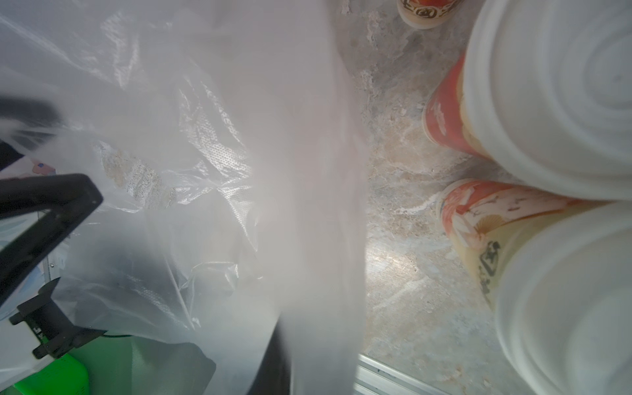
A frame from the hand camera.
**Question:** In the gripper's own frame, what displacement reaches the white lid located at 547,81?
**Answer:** 7.3 centimetres to the right, 8.7 centimetres up and 1.2 centimetres forward

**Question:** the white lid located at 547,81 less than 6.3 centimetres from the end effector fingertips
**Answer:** No

